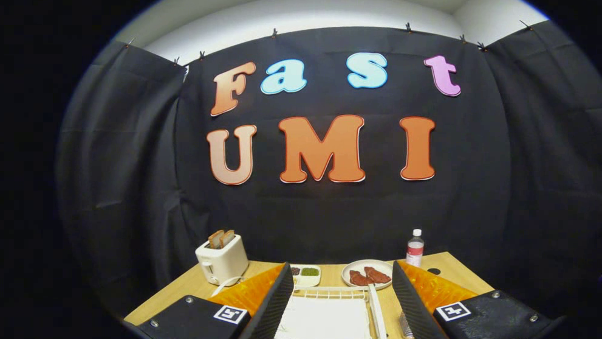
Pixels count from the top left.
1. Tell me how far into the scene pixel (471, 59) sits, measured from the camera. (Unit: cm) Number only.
61.0
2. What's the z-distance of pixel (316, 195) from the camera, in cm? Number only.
79.4
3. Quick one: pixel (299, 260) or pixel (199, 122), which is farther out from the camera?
pixel (199, 122)
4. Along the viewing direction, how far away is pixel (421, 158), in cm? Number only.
69.7
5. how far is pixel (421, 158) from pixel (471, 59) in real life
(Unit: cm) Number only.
77.9
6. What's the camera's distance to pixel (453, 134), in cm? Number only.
66.0
